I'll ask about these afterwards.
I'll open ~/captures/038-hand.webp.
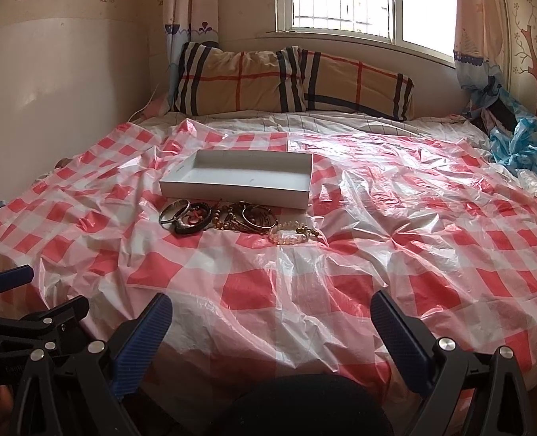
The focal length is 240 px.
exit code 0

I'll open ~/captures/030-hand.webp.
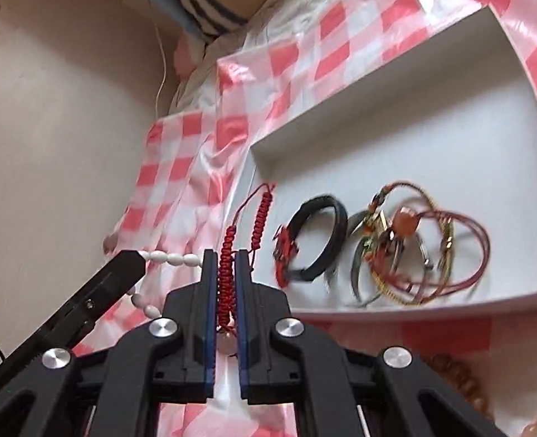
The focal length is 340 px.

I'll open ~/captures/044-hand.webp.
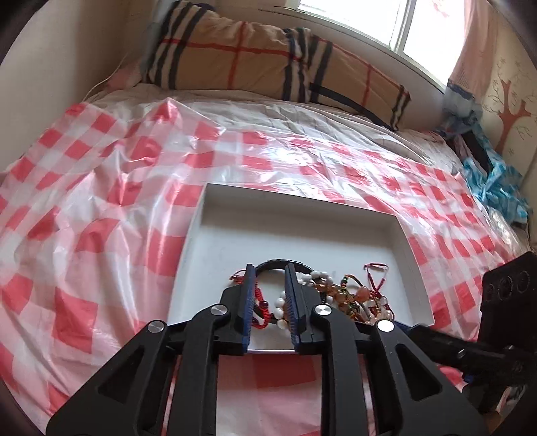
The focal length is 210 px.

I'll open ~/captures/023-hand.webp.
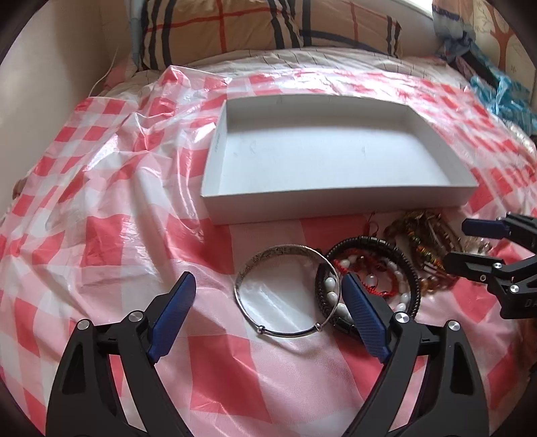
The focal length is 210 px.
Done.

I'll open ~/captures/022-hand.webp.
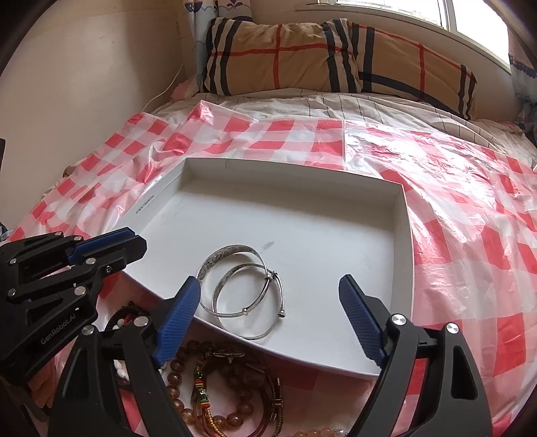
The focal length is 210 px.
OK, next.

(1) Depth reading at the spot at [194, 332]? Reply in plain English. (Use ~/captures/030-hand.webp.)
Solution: From where the picture was taken, the spot at [194, 332] is about 0.081 meters away.
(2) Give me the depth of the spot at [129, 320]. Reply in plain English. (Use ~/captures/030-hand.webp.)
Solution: The distance from the camera to the spot at [129, 320] is 0.469 meters.
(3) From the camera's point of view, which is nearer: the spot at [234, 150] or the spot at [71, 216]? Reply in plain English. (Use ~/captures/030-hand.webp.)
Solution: Between the spot at [71, 216] and the spot at [234, 150], the nearer to the camera turns out to be the spot at [234, 150].
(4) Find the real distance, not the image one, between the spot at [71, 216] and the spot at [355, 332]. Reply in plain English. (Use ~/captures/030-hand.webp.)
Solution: The real-world distance between the spot at [71, 216] and the spot at [355, 332] is approximately 0.833 meters.
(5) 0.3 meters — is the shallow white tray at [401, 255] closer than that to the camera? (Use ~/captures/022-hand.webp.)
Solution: yes
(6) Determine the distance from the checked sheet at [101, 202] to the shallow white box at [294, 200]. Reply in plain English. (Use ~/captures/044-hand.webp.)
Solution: Straight-line distance, the checked sheet at [101, 202] to the shallow white box at [294, 200]: 0.281 meters.
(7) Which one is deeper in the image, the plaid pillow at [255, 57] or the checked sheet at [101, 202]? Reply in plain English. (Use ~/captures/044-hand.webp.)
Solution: Of the checked sheet at [101, 202] and the plaid pillow at [255, 57], the one sitting further away is the plaid pillow.
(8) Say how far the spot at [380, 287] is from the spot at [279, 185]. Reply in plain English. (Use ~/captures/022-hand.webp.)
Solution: From the spot at [380, 287] to the spot at [279, 185] it is 0.159 meters.
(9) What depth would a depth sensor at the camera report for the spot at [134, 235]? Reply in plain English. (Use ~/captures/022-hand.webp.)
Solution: The z-distance from the camera to the spot at [134, 235] is 0.126 meters.
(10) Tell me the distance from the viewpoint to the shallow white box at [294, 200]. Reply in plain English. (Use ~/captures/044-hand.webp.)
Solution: The z-distance from the camera to the shallow white box at [294, 200] is 0.264 meters.
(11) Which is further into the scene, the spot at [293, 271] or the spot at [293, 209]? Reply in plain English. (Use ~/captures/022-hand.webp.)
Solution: Of the spot at [293, 271] and the spot at [293, 209], the camera is farther from the spot at [293, 209].
